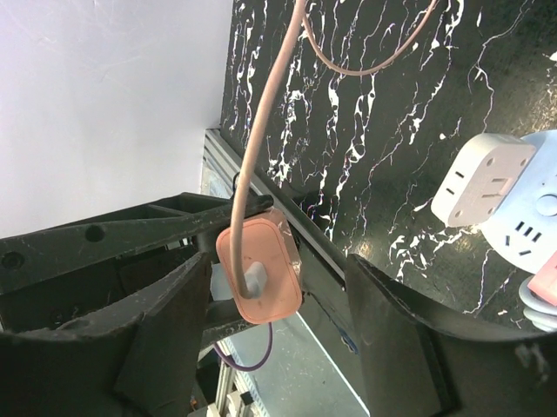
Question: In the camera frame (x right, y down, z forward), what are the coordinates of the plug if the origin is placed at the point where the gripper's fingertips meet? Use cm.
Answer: [-0.7, 0.5, -1.2]

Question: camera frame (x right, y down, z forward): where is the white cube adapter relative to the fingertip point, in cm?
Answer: [13.1, -4.1, 6.7]

